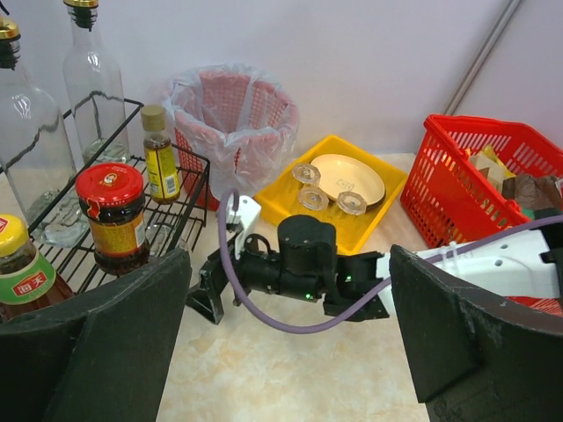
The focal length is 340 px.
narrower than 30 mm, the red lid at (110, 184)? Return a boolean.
False

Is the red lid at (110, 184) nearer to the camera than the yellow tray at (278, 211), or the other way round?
red lid

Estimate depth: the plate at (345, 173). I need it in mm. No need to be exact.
919

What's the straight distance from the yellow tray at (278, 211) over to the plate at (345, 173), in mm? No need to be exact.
296

